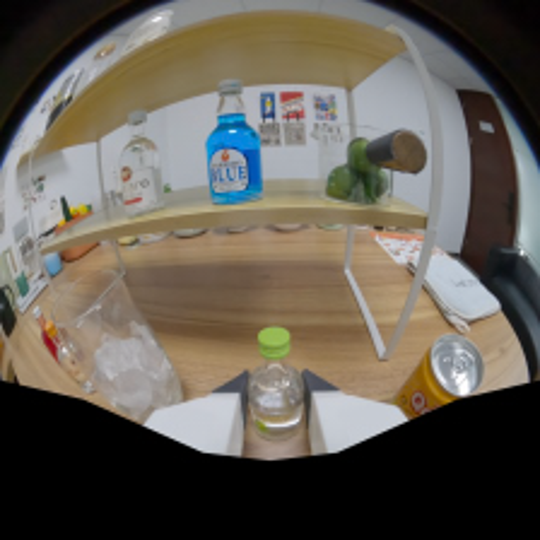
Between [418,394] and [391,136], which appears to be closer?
[391,136]

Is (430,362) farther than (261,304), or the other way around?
(261,304)

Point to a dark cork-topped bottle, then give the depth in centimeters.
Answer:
(394, 150), 6.5 centimeters

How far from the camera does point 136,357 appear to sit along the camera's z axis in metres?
0.10

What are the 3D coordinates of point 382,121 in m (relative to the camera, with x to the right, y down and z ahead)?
(1.069, -1.434, 1.391)

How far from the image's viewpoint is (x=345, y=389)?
171 millimetres

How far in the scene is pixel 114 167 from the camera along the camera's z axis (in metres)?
1.01

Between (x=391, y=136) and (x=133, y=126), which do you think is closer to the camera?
(x=391, y=136)

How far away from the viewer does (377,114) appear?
136.1cm

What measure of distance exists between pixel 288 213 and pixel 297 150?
1859 millimetres

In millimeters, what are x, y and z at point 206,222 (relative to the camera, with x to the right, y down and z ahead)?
(-41, -31, 129)

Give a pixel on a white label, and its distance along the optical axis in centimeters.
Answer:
(138, 174), 12.9 centimeters

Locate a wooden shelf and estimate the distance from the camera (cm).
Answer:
(290, 208), 12.2 cm

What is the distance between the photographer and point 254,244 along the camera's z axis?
0.50 metres

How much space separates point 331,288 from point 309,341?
0.12 meters

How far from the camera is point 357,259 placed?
40.5 centimetres

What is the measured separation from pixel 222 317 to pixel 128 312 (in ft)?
0.59

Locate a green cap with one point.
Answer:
(273, 343)

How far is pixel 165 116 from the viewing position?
1450 mm

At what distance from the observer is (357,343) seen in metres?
0.22

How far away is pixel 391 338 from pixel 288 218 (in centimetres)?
15.6
